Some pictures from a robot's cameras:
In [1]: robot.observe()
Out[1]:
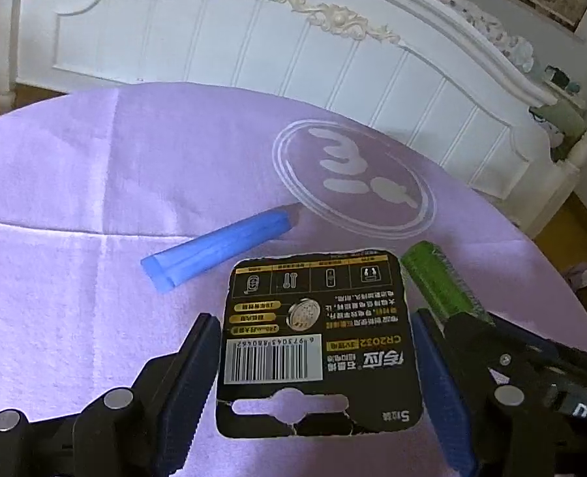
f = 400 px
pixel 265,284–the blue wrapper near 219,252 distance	9.9 cm
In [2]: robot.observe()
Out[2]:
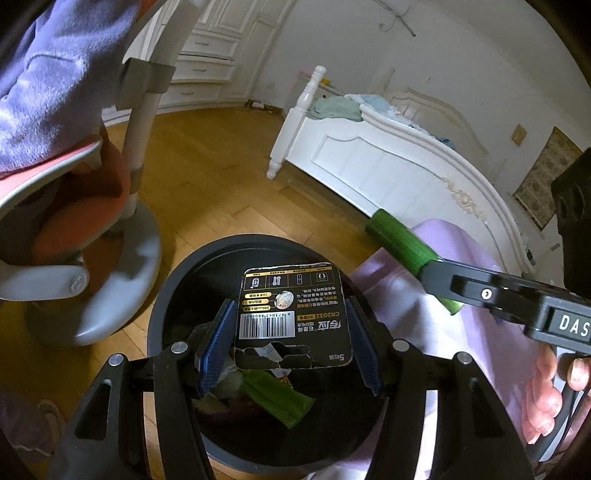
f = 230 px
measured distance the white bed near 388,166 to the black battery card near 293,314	105.6 cm
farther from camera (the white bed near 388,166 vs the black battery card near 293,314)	the white bed
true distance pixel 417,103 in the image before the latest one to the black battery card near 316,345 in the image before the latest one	103.7 cm
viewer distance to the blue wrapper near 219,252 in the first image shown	22.6 cm
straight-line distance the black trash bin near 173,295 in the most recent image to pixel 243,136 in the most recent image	165.2 cm
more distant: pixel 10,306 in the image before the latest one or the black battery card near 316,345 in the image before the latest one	pixel 10,306 in the image before the latest one
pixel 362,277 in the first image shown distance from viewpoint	12.7 cm
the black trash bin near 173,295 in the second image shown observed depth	18.3 cm
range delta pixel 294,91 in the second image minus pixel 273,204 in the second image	108.7 cm
